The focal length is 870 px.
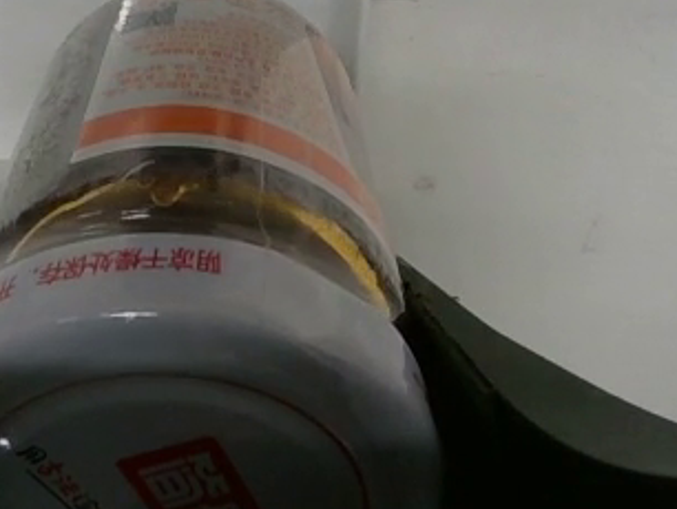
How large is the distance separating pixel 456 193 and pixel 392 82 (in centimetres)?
3.7

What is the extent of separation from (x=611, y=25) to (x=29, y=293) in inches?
7.29

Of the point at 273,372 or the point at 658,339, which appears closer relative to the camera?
the point at 273,372

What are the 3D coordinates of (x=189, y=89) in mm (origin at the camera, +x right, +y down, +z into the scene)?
(-20, -22, 115)

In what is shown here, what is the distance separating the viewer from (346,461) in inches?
3.55

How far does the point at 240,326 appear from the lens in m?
0.081

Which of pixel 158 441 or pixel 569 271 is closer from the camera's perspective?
pixel 158 441

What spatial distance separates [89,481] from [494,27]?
169 mm

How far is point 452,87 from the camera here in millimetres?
228

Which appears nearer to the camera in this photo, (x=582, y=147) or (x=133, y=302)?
(x=133, y=302)

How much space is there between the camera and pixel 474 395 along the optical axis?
3.65 inches

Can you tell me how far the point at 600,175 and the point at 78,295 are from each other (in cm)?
19.0

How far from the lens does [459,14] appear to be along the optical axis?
219mm

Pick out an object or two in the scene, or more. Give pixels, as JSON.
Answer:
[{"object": "squat clear jar", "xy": [182, 299]}]

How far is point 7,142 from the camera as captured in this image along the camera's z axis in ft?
0.700

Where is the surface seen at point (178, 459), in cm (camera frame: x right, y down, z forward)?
(-1.6, 2.1, 8.8)

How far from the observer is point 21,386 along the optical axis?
0.081 meters

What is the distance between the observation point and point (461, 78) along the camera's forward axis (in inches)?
8.93
